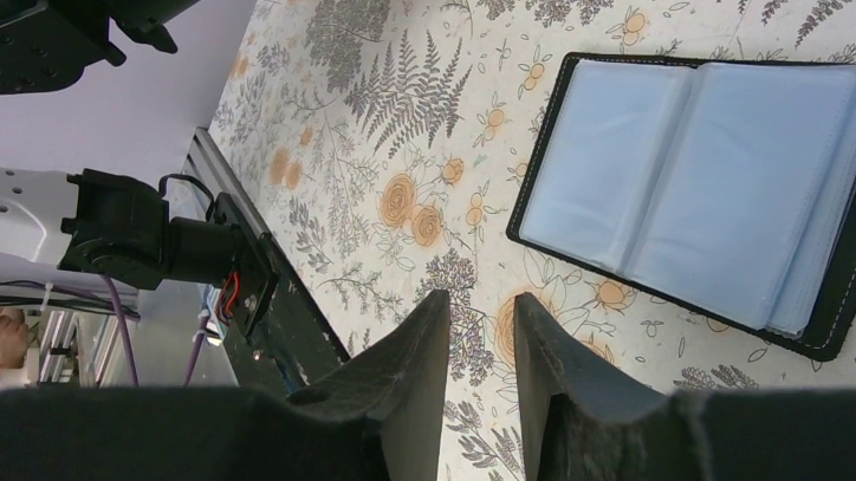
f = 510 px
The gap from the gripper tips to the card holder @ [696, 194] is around one hundred nine millimetres.
